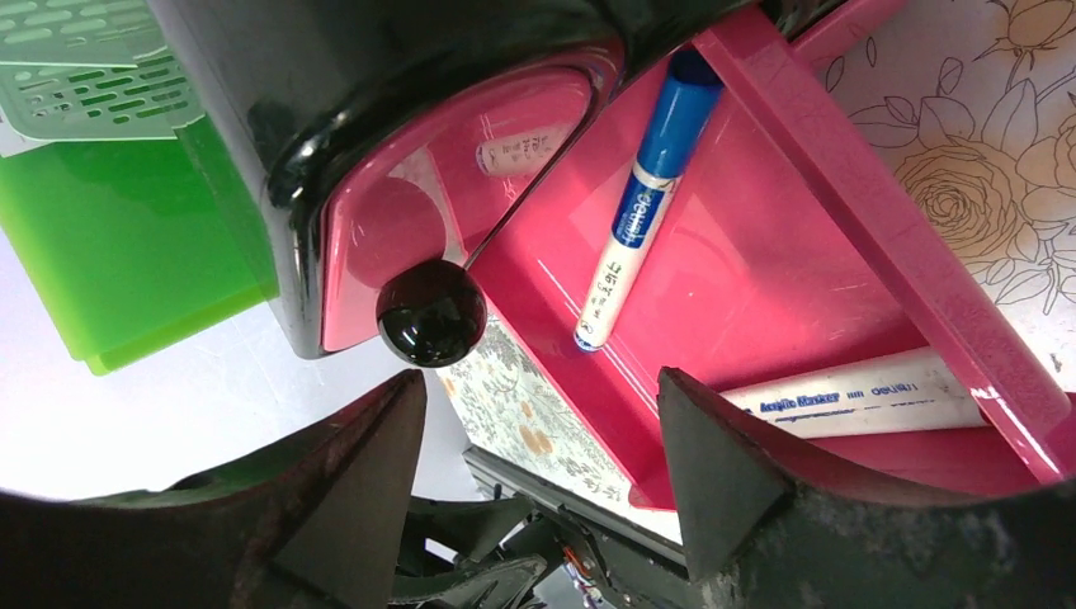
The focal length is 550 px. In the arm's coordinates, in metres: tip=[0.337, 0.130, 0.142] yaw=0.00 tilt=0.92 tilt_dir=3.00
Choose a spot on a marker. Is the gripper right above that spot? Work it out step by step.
Marker: pixel (693, 88)
Where the gripper would land: (712, 275)
Gap right in the image ≈ -0.007 m
Gap up in the image ≈ 0.064 m
Image right, in the arm's axes = (cos(yaw), sin(yaw)) = (cos(0.00), sin(0.00)) = (1.000, 0.000)
Image up, in the arm's axes = (-sin(yaw), cos(yaw)) = (0.000, 1.000)
Move = gap right * image right + gap up * image up = -0.007 * (1.000, 0.000) + 0.064 * (0.000, 1.000) = (-0.007, 0.064) m
Goal = tip + move = (0.337, 0.130) + (-0.007, 0.064) = (0.330, 0.194) m
Distance to move = sqrt((-0.007)^2 + 0.064^2) = 0.064 m
Lined up (within 0.02 m)? 0.064 >= 0.02, so no
